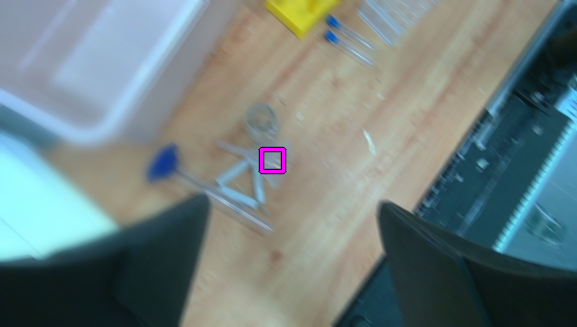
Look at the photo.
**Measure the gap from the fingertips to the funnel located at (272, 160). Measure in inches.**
about 8.7 in

